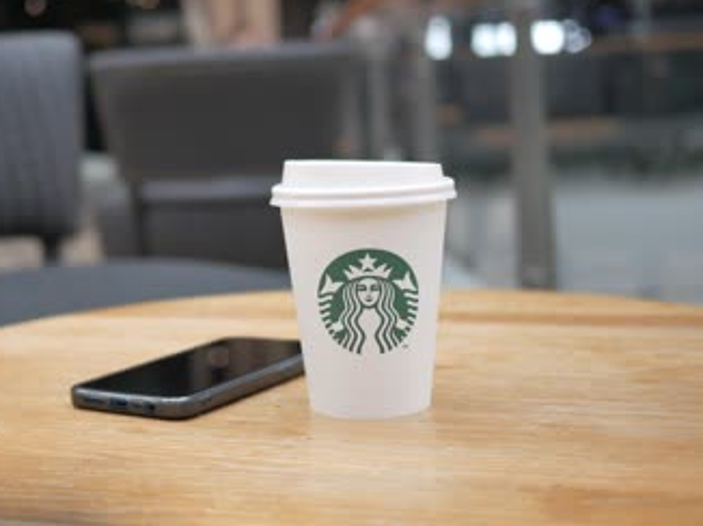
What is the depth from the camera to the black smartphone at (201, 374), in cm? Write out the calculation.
Edge pixels: (81, 408), (297, 340)
True span across the line of sight ~ 15.7 cm
Span in pixels = sqrt((297 - 81)**2 + (408 - 340)**2) = 226 px
Focal length ~ 1120 px
Depth = focal length * true span / span in pixels = 1120 * 15.7 / 226 = 77.8 cm
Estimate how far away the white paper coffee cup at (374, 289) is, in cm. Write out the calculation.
Edge pixels: (362, 160), (362, 419)
True span across the line of sight ~ 15.7 cm
Span in pixels = 419 - 160 = 259 px
Depth = focal length * true span / span in pixels = 1120 * 15.7 / 259 = 67.9 cm
